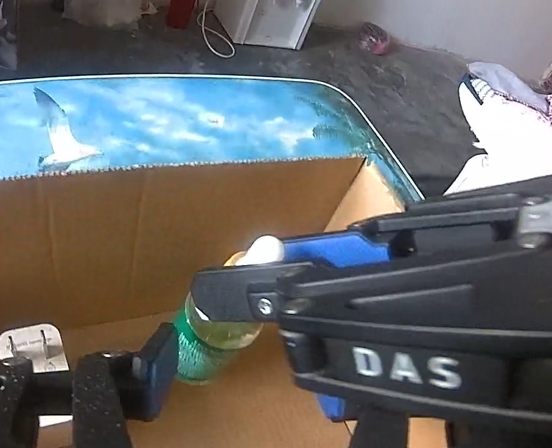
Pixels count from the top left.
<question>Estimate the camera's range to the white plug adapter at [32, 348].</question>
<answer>0.162 m</answer>
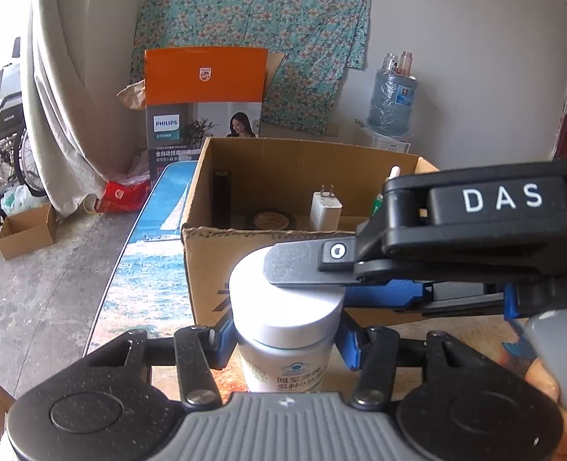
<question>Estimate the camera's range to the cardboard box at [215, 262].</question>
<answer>0.180 m</answer>
